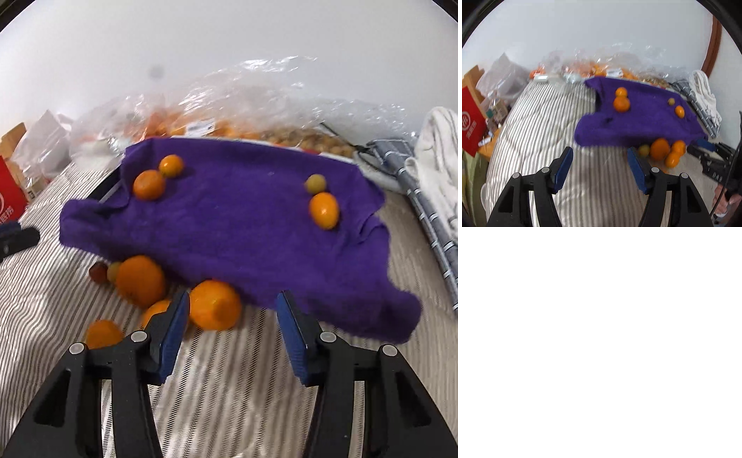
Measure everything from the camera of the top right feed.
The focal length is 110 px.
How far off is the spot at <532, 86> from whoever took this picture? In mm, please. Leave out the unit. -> 297
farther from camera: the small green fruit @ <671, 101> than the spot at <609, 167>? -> yes
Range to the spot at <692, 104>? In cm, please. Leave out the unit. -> 37.1
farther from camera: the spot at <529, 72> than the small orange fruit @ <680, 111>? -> yes
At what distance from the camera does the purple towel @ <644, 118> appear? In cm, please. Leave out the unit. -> 25.2
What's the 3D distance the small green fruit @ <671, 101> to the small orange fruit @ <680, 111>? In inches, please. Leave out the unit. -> 2.0
